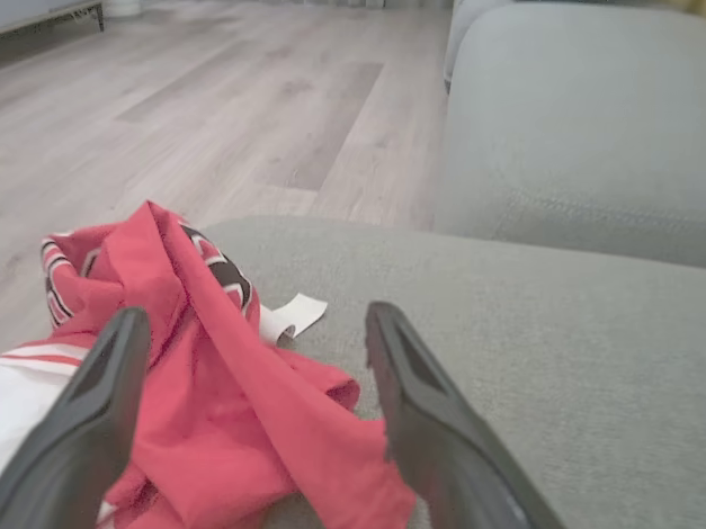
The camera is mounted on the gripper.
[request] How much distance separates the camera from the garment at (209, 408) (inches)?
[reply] 8.6 in.
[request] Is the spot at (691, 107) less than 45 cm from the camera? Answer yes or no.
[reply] No.
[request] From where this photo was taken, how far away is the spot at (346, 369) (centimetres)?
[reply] The spot at (346, 369) sits about 28.5 cm away.
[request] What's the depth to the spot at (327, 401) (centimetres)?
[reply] It's 20.9 cm away.
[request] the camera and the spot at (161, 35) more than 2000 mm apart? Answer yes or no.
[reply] Yes.
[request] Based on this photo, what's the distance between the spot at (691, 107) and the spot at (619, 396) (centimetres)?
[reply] Just about 56.0 cm.
